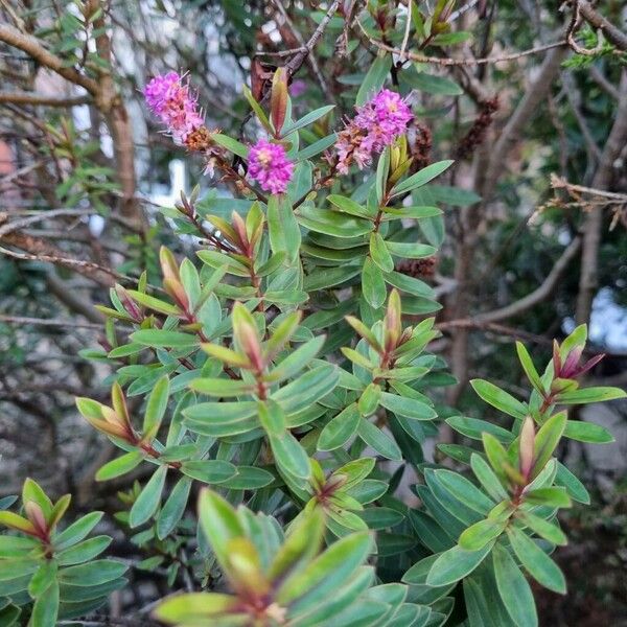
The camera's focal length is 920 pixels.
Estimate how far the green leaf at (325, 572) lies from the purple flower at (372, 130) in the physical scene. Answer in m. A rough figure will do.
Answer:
about 0.28 metres
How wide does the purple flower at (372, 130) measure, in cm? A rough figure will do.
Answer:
about 3 centimetres
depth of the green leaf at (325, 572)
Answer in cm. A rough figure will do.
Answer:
about 37 centimetres
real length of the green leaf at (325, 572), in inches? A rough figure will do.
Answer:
about 2 inches
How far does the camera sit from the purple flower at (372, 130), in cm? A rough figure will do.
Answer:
about 55 centimetres
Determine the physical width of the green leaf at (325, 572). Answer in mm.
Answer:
about 15 millimetres
